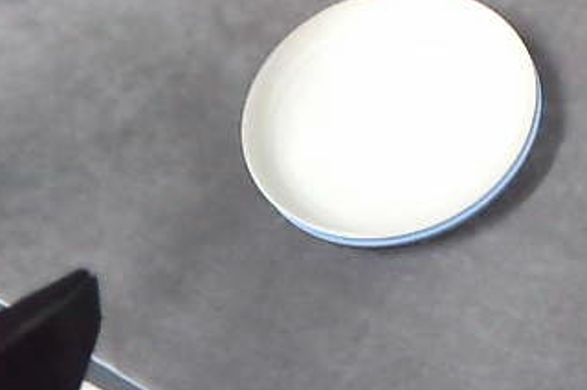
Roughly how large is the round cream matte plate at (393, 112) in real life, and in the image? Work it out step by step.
Real size ≈ 20.0 cm
Edges: (260, 187), (523, 44)
Size in pixels = sqrt((523 - 260)^2 + (187 - 44)^2) = 299 px
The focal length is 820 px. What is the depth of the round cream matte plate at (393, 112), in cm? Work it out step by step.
Distance = focal length * real size / size in pixels = 820 * 20.0 / 299 = 54.8 cm
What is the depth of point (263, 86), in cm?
60.6
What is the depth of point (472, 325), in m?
0.472
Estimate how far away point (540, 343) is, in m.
0.454
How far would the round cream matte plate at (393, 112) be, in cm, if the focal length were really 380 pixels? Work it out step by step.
Distance = focal length * real size / size in pixels = 380 * 20.0 / 299 = 25.4 cm
